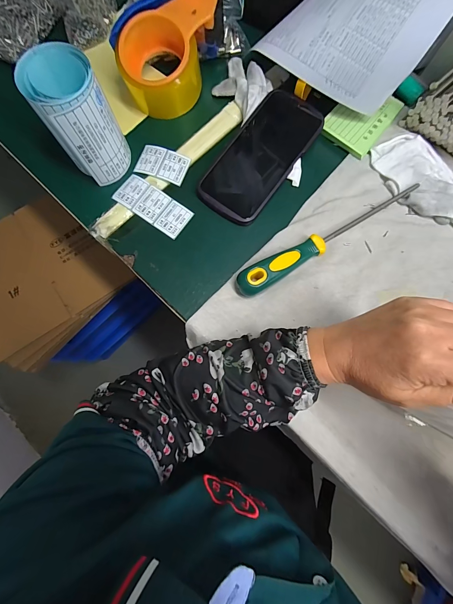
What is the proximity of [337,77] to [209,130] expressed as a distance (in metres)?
0.16

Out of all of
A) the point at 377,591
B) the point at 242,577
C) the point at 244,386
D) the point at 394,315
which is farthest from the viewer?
the point at 377,591

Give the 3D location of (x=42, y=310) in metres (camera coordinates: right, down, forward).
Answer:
(-0.389, 0.018, 0.596)

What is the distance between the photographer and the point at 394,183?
33.7 centimetres

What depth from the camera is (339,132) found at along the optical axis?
34.9 centimetres

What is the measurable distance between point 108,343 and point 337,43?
857 mm

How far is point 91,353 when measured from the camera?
2.768 feet

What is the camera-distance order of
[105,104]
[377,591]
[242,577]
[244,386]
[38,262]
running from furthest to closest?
[377,591], [38,262], [105,104], [244,386], [242,577]

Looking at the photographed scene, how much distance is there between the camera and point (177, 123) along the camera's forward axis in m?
0.39

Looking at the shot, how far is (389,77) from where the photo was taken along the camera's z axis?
0.989ft

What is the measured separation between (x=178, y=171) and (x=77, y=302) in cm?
38.8

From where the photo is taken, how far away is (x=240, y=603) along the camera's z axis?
0.495ft

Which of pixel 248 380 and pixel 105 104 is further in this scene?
pixel 105 104

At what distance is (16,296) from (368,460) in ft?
2.23

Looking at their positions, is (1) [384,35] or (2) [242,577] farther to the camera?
(1) [384,35]

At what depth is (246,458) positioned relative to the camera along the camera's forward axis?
41.0cm

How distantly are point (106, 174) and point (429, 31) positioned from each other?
0.36 meters

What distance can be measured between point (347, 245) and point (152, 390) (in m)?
0.26

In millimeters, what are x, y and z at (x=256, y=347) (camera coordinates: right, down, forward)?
(25, 39, 242)

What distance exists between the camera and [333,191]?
34.1 centimetres

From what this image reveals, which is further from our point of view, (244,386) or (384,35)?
(384,35)

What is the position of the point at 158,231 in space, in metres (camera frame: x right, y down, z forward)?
(-0.079, -0.082, 0.328)

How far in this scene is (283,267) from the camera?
0.30 m
